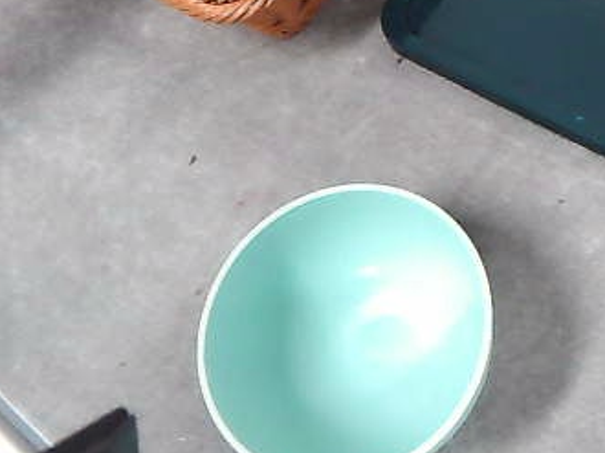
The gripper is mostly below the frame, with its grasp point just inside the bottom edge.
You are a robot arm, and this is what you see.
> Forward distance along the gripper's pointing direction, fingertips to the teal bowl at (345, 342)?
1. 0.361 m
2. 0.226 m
2. 0.226 m
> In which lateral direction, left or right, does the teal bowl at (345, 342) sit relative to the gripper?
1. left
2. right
1. left
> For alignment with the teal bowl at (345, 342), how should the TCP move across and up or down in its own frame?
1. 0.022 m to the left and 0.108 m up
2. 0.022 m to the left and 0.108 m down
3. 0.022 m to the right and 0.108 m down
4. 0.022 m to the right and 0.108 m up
2. 0.022 m to the left and 0.108 m down
